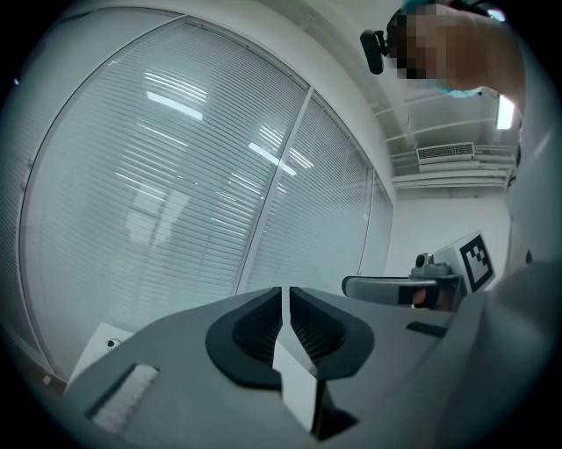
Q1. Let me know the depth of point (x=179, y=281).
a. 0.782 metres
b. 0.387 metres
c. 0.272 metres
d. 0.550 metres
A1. b

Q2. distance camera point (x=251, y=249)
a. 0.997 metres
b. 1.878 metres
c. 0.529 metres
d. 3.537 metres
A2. c

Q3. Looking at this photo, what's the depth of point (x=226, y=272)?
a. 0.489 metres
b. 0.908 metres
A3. a

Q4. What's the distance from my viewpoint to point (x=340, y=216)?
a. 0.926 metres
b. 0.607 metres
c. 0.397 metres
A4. a

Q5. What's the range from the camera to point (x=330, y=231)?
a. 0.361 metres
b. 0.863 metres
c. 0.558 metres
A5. b

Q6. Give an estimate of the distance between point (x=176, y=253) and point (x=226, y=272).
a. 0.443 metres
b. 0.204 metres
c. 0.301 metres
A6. b

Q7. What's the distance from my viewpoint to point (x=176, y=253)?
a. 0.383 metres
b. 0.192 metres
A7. a

